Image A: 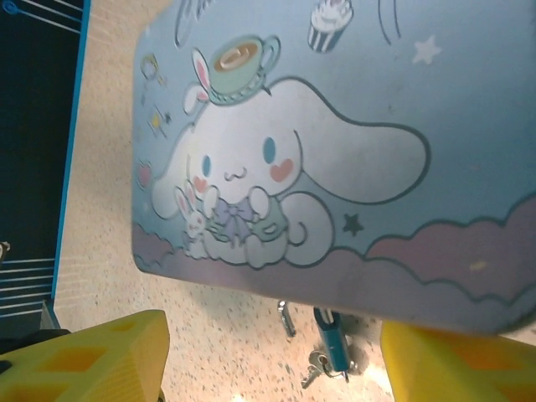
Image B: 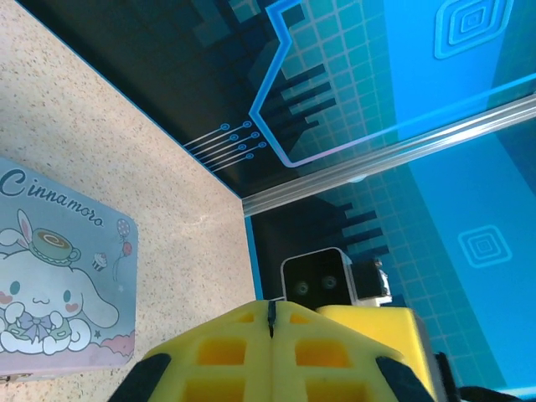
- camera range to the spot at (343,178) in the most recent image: 80.1 centimetres
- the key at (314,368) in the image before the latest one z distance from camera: 17.8 centimetres
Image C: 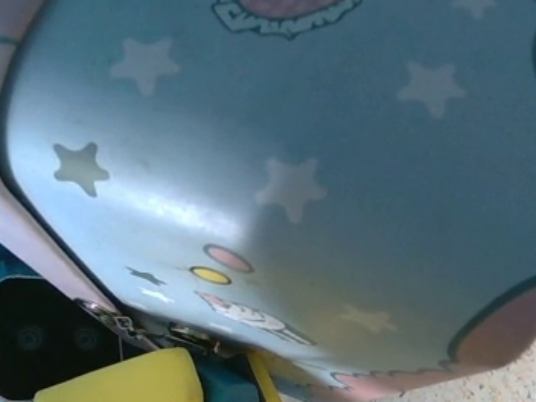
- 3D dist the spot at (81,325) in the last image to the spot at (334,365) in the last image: 12.0 centimetres
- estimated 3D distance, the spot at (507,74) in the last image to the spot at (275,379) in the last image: 9.1 centimetres
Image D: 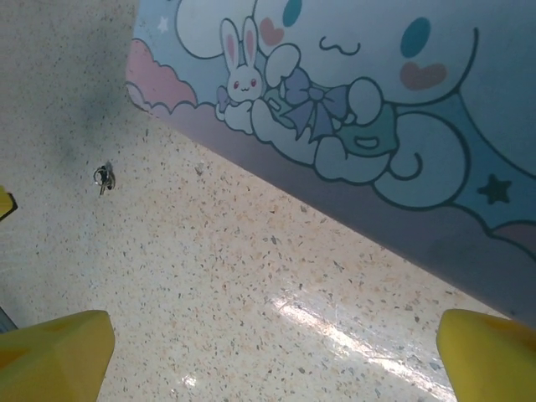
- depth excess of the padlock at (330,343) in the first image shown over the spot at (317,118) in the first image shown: 5.9 centimetres
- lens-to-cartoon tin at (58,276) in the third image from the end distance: 22.1 centimetres
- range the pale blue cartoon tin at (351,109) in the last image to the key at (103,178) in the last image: 26.0 centimetres
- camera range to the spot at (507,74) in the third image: 6.5 centimetres
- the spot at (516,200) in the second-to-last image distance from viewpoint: 6.1 centimetres
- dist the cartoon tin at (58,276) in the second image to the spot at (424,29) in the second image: 59.2 centimetres
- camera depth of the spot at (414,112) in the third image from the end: 68.7 centimetres
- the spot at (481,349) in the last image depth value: 7.6 centimetres
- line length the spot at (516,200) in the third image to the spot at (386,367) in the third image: 3.6 centimetres
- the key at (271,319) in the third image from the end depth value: 7.8 centimetres
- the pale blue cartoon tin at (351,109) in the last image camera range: 8.1 centimetres
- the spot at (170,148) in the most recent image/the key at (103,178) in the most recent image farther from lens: The key at (103,178) in the most recent image
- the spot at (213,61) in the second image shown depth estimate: 50.4 centimetres
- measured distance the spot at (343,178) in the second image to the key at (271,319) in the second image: 75.1 centimetres
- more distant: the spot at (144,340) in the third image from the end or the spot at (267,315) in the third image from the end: The spot at (144,340) in the third image from the end
